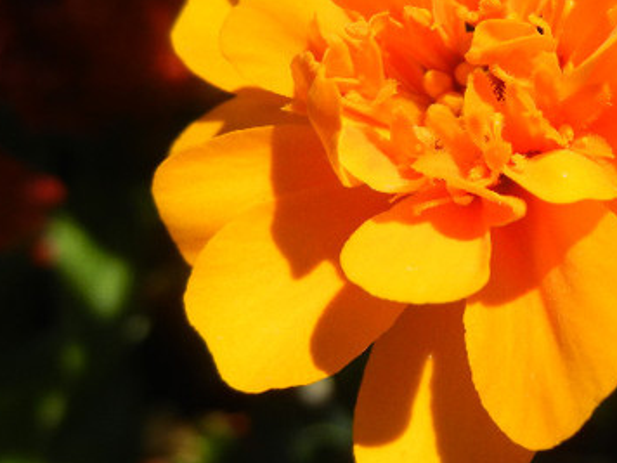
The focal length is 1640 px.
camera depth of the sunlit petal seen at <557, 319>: 4 in
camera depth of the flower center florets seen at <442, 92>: 4 in
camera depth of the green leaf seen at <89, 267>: 6 in
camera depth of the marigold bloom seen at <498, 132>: 4 in
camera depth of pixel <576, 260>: 4 in
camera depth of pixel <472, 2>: 4 in
